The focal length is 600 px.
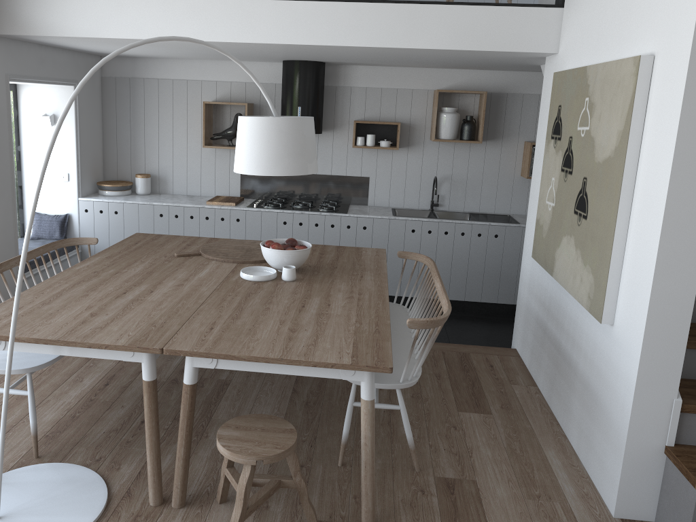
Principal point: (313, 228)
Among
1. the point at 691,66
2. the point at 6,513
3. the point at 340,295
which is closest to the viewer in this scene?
the point at 691,66

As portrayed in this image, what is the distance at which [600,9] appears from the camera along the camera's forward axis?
10.7ft

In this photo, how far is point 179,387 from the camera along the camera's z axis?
147 inches

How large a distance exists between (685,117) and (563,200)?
119 cm

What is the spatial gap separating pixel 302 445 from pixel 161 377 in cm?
116

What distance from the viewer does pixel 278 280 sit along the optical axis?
346 cm

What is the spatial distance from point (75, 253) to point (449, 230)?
11.9 ft

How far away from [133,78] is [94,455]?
14.0 ft

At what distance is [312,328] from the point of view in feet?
8.98

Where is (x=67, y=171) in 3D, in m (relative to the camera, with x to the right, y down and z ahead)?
(-2.41, -0.56, 5.90)

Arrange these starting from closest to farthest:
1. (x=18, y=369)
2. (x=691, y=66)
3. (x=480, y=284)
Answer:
(x=691, y=66) → (x=18, y=369) → (x=480, y=284)

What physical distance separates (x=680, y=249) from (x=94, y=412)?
3.03m

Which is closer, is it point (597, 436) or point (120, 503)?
point (120, 503)

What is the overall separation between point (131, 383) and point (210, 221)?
2341mm

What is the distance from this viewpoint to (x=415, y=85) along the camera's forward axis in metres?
5.95

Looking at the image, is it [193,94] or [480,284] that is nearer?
[480,284]

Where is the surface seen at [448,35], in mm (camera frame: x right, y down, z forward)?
(900, -1294, 4022)

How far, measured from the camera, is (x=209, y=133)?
6103mm

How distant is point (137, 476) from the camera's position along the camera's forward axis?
2.83 m

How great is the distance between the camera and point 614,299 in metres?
2.80

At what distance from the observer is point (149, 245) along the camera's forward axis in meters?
4.14

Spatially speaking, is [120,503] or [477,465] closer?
[120,503]

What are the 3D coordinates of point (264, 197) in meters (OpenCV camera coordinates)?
(-0.52, -0.33, 6.31)
